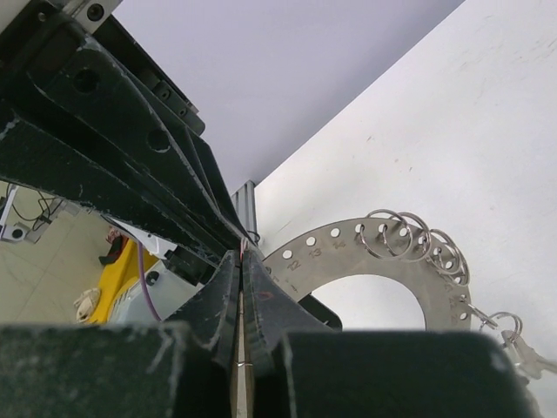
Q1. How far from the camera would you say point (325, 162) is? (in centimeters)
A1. ~67.2cm

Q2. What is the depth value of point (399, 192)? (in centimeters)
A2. ~48.6cm

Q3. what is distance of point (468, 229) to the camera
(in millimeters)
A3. ~384mm

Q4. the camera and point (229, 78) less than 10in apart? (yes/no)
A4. No

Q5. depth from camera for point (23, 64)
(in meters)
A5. ~0.103m

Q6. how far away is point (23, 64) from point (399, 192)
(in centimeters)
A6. ~44.5cm

